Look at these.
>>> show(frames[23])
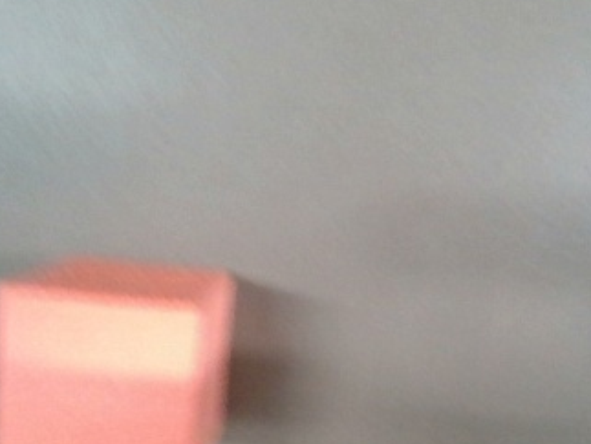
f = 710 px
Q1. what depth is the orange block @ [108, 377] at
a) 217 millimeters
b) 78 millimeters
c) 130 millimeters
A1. a)

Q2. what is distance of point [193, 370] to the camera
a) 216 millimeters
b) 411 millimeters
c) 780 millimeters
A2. a)

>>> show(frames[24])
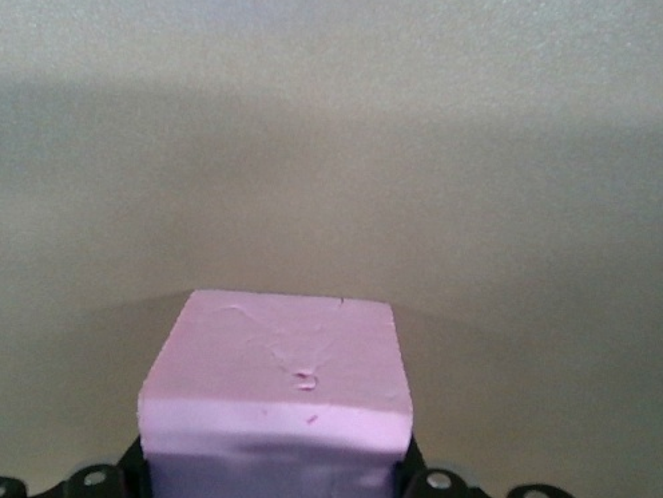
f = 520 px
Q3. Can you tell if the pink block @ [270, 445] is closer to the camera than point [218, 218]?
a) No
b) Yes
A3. b)

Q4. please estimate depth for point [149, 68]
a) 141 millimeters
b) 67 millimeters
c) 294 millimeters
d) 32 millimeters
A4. a)

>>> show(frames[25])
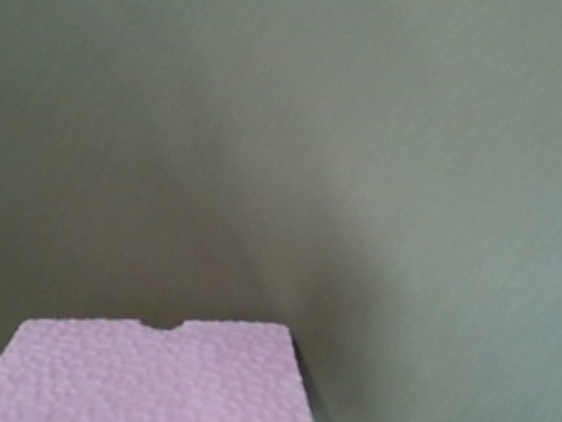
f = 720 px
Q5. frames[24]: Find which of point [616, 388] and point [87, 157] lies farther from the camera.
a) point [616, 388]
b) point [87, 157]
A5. a)

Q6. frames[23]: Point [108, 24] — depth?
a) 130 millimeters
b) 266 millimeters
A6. b)

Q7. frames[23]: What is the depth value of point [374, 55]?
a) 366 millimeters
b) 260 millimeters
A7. b)

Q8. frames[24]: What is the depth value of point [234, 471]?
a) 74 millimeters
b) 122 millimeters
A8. b)

